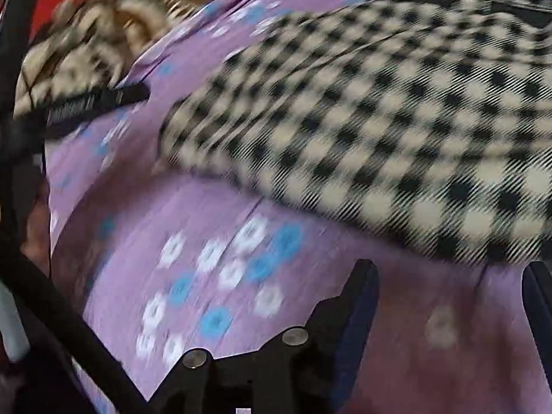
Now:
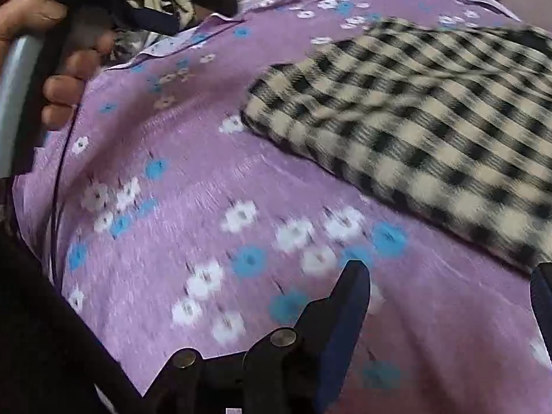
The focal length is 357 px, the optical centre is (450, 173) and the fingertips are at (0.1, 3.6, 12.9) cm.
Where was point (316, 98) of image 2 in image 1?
[215, 120]
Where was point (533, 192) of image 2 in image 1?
[403, 163]
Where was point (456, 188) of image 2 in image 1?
[326, 177]
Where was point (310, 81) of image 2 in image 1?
[208, 105]
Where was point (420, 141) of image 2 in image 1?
[293, 138]
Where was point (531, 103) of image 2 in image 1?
[412, 65]
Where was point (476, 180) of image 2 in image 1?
[346, 163]
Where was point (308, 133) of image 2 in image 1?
[208, 158]
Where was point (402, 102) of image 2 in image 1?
[280, 103]
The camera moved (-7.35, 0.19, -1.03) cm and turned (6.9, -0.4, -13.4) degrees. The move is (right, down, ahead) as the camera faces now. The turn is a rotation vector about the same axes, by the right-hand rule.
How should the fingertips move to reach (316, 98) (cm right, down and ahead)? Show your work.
Match in image 1: (215, 120)
Lens distortion: too large to triangulate
Estimated depth ≈ 26.0 cm
Right of the camera ≈ -10.4 cm
Down from the camera ≈ -5.8 cm
Offset = (right, down, depth) - fingertips = (-10.4, -5.8, 26.0) - (0.1, 3.6, 12.9) = (-10.5, -9.4, 13.1) cm
Would the fingertips close on that exact spot? no
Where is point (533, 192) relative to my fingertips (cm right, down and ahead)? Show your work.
Match in image 1: (403, 163)
Lens distortion: small
Corrected for the turn = (403, 163) rotated by (-6.9, 0.4, 13.4) degrees = (404, 195)
Parallax in x = 404 - 533 = -129 px
Pixels from centre = 404 - 450 = -46 px
Depth = (focal length · move right - pixels from centre · move ahead) / parallax = (357 · (-7.35) - (-46) · (-1.03)) / (-129) = (-2623.95 - 47.38) / (-129) = -2671.33 / (-129) = 20.7 cm
Right of the camera = (x - centre x) · depth / focal length = (533 - 450) · 20.7 / 357 = 4.8 cm
Down from the camera = (y - centre y) · depth / focal length = (192 - 173) · 20.7 / 357 = 1.1 cm
Offset = (right, down, depth) - fingertips = (4.8, 1.1, 20.7) - (0.1, 3.6, 12.9) = (4.7, -2.5, 7.8) cm
Would the fingertips close on that exact spot? no
